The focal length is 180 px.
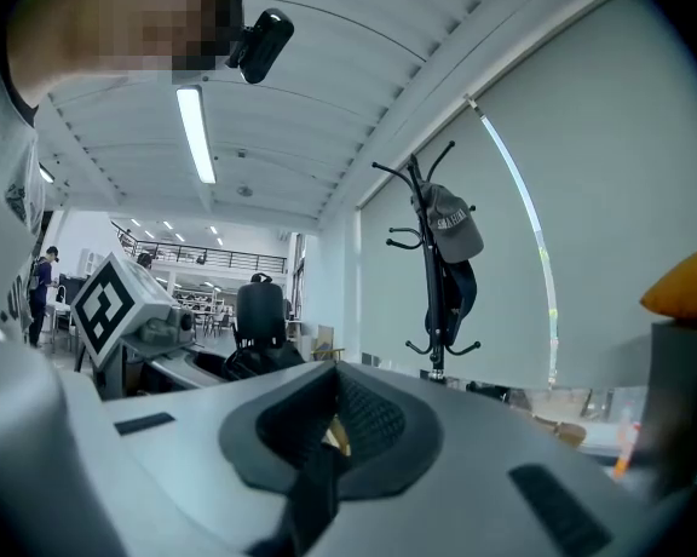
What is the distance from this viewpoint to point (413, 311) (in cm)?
136.2

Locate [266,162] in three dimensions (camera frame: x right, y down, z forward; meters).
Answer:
(-0.990, -1.416, 1.889)

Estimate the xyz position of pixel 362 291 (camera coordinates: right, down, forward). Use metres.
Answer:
(0.159, 0.146, 2.083)

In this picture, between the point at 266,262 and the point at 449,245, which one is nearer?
the point at 449,245

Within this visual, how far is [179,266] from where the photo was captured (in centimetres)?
276.4

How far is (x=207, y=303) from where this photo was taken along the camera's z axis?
306.6 cm

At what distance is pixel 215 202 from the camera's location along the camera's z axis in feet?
7.984

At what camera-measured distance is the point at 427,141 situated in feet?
4.229

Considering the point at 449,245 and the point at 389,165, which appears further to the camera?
the point at 389,165

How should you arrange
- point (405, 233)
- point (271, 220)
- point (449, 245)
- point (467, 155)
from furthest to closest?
point (271, 220)
point (405, 233)
point (467, 155)
point (449, 245)

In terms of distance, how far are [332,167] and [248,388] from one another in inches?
98.39

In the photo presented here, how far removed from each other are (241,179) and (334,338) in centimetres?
245.6

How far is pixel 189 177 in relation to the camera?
5.954 ft

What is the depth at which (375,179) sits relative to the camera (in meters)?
1.924

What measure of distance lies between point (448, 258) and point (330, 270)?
2.122 m

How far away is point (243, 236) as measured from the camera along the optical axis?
318.2 cm

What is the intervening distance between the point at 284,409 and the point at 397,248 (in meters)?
1.661

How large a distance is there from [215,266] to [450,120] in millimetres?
3991

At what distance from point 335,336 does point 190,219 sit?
2870mm

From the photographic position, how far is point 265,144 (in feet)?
5.332

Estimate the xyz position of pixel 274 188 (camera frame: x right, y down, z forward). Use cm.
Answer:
(-107.6, -131.4, 237.5)

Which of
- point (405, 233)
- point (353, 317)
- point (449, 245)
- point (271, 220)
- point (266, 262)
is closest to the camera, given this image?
point (449, 245)
